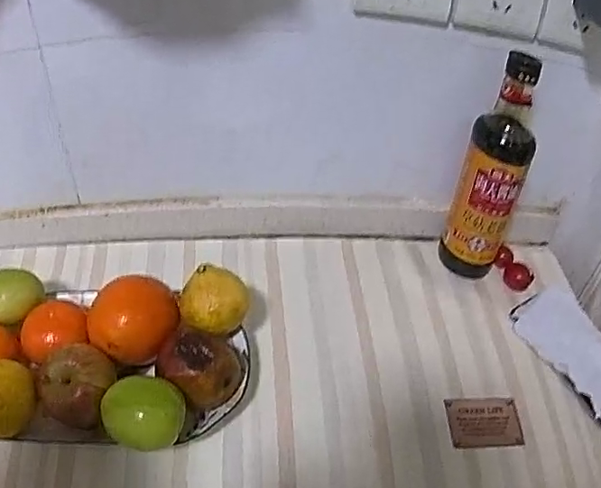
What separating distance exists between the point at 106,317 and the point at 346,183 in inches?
11.34

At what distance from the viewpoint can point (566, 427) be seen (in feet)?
1.55

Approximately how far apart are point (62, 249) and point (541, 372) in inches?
20.30

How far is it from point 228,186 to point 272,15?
191 mm

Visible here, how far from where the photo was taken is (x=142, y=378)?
0.38 metres

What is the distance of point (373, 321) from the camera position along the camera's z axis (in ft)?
1.76

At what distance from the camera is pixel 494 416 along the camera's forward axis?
474 mm

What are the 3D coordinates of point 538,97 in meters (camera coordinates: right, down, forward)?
(0.247, -0.157, 0.526)

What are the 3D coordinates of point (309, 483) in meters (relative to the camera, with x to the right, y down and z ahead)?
(0.012, 0.183, 0.410)

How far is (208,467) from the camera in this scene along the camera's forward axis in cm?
40.9

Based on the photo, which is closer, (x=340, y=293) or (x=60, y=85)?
(x=60, y=85)

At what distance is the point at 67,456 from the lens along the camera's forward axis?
400 mm

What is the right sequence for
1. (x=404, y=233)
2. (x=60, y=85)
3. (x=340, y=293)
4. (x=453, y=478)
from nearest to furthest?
1. (x=453, y=478)
2. (x=60, y=85)
3. (x=340, y=293)
4. (x=404, y=233)

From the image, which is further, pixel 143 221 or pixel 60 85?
pixel 143 221

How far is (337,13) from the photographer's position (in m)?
0.46

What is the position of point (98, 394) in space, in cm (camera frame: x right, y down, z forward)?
(-14.6, 10.9, 38.0)

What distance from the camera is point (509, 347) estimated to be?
0.53 m

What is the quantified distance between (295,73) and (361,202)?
6.51 inches

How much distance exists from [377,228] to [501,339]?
0.18 metres

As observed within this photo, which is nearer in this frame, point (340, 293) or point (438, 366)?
point (438, 366)

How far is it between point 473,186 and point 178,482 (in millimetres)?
377

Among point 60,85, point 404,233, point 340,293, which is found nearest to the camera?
point 60,85

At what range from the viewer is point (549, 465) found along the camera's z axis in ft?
1.45
